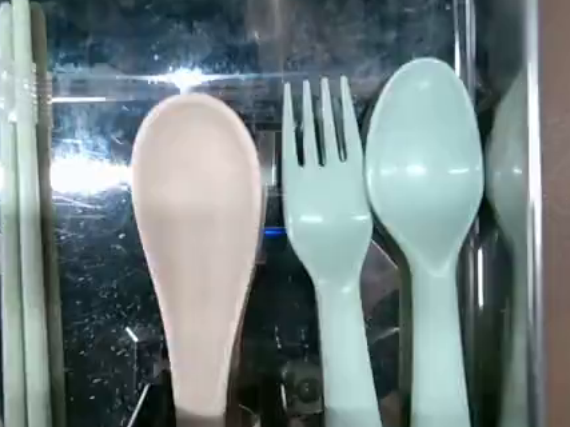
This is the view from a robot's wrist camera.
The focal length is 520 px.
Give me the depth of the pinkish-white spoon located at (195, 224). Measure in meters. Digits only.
0.139
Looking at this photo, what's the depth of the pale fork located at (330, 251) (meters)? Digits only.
0.144
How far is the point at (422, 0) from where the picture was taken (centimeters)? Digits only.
15.5
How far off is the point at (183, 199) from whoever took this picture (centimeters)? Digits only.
13.9
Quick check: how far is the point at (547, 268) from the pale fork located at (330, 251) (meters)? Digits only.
0.065
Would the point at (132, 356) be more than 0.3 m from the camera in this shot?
no
